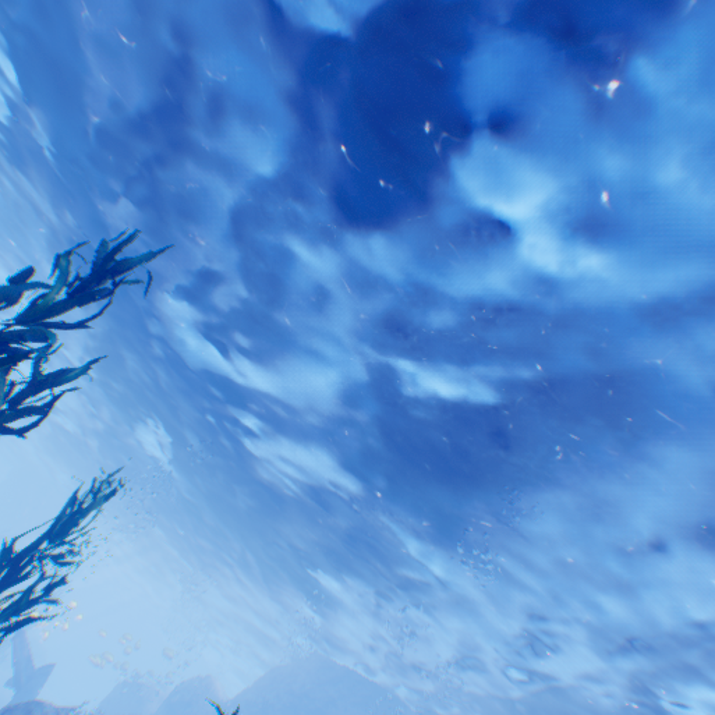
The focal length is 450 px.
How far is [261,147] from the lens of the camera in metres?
8.46

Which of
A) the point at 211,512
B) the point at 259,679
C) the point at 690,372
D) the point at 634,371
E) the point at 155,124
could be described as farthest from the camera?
the point at 259,679

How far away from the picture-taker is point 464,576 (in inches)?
506

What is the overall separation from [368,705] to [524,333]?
23.9 meters

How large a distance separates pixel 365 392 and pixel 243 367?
14.1 feet

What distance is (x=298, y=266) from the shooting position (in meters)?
9.63

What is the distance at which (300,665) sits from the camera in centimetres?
2496

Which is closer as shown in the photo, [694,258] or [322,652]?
[694,258]

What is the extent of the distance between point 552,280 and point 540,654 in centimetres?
1189

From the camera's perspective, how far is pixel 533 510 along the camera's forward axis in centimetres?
988

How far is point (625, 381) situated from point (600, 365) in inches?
17.2

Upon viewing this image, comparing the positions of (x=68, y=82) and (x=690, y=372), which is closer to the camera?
(x=690, y=372)

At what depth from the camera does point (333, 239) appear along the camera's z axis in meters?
8.73

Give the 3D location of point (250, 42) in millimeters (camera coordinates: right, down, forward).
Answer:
(-1774, -5148, 7458)

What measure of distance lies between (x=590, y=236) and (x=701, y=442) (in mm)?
3779

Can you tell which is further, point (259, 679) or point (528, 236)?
point (259, 679)

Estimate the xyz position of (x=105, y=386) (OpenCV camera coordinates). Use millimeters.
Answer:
(-11769, 1395, 20460)

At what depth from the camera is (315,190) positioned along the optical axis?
328 inches

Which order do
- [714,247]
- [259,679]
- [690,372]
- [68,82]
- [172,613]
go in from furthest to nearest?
[172,613]
[259,679]
[68,82]
[690,372]
[714,247]

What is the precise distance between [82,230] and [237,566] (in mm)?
19888

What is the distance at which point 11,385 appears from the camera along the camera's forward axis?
202 inches

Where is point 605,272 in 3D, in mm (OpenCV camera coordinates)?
(3523, -1198, 6480)

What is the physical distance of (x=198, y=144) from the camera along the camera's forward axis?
9259mm
